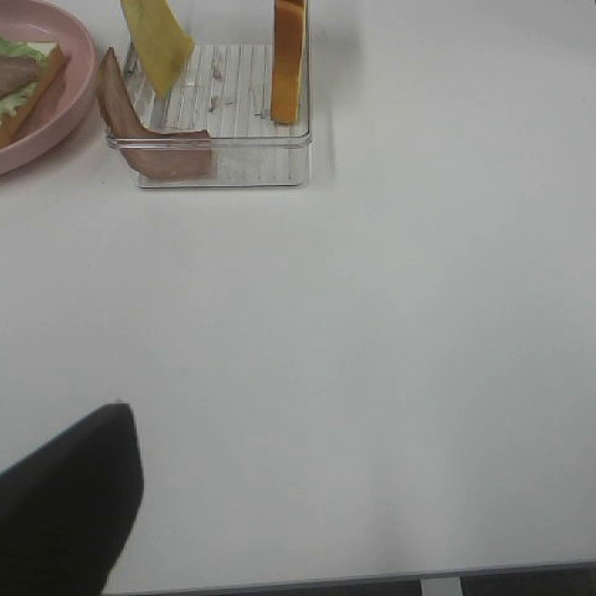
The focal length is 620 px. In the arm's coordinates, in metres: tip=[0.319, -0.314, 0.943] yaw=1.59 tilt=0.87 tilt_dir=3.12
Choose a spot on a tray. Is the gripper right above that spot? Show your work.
Tray: at (216, 168)
Where the gripper would land: (337, 549)
Offset right in the image ≈ -0.088 m
Offset up in the image ≈ 0.248 m
Image right, in the arm's axes = (cos(yaw), sin(yaw)) = (cos(1.59), sin(1.59)) = (-0.019, 1.000)
Image up, in the arm's axes = (-sin(yaw), cos(yaw)) = (-1.000, -0.019)
Move = offset right · image right + offset up · image up = -0.088 · (-0.019, 1.000) + 0.248 · (-1.000, -0.019) = (-0.246, -0.093) m
Target = tip + move = (0.319, -0.314) + (-0.246, -0.093) = (0.073, -0.407) m
Length of the move = √((-0.246)² + (-0.093)²) = 0.263 m
Lined up (within 0.02 m)? 0.263 ≥ 0.02, so no
